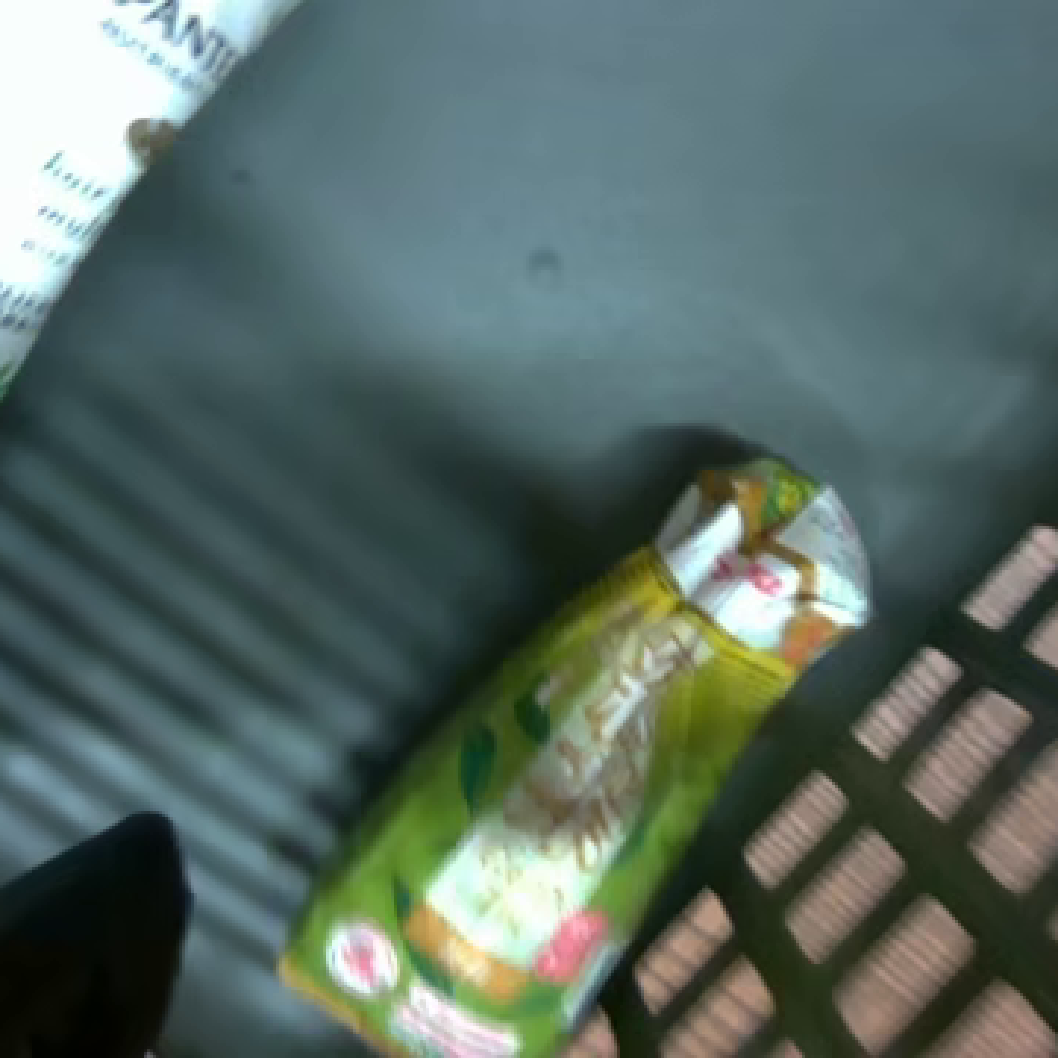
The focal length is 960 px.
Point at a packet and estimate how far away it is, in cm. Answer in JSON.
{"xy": [530, 827], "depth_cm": 17.3}
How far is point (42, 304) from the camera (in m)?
0.147
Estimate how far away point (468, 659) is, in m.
0.212
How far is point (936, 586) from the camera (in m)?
0.219
